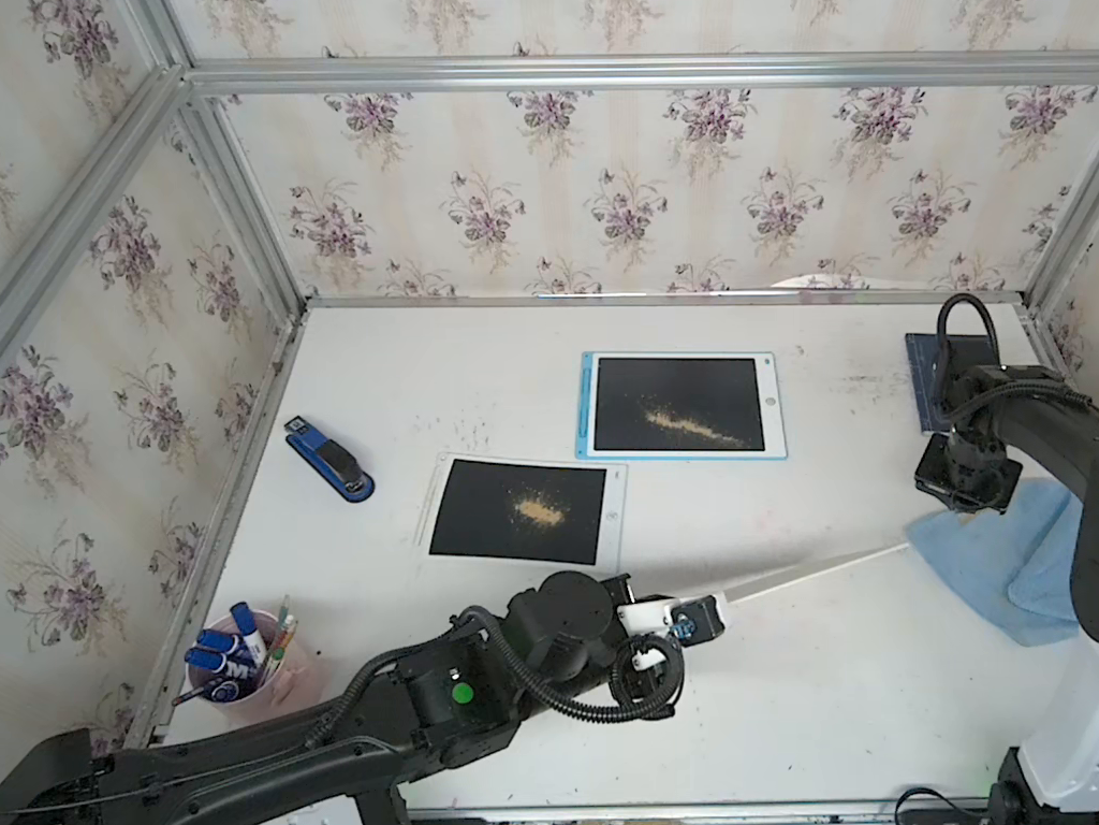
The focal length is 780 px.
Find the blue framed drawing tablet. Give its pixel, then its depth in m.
(686, 405), 1.106 m
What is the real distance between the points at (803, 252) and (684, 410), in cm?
34.5
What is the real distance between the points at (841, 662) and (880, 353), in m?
0.474
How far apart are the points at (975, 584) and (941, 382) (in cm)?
27.3
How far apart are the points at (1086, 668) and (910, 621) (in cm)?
34.6
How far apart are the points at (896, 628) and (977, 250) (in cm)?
63.8
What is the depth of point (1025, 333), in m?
1.217
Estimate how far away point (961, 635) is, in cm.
90.8
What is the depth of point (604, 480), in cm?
102.2
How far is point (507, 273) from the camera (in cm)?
123.7
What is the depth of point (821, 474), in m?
1.036
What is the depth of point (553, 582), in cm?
57.8
